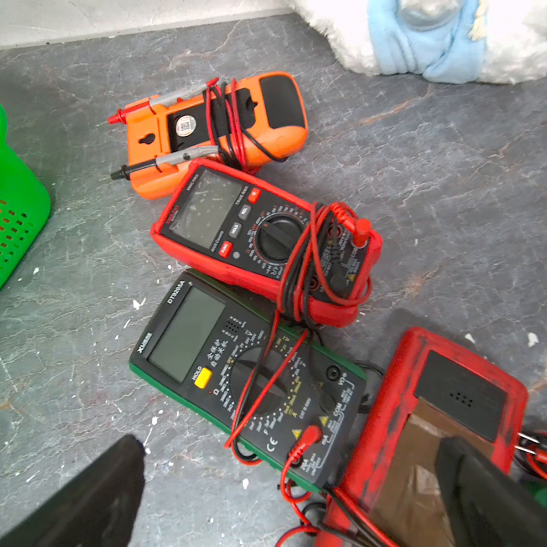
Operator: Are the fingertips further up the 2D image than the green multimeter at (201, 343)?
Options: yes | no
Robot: no
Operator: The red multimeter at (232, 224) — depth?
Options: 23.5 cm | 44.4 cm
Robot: 23.5 cm
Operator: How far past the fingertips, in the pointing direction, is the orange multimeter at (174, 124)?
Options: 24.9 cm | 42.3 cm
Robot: 24.9 cm
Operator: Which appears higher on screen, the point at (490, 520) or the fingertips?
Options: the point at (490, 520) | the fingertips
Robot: the fingertips
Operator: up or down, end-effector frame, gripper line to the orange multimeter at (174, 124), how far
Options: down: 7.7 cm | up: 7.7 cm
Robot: up: 7.7 cm
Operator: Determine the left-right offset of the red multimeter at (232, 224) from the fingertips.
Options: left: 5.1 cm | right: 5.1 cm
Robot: left: 5.1 cm
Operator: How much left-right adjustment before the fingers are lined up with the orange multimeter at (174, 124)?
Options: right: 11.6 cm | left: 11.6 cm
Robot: left: 11.6 cm
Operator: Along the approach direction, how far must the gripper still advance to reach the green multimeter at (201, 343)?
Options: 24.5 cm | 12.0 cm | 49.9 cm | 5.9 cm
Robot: 12.0 cm
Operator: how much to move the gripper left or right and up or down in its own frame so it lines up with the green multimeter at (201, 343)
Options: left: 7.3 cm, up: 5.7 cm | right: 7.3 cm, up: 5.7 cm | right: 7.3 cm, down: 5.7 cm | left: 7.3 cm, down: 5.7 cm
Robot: left: 7.3 cm, down: 5.7 cm
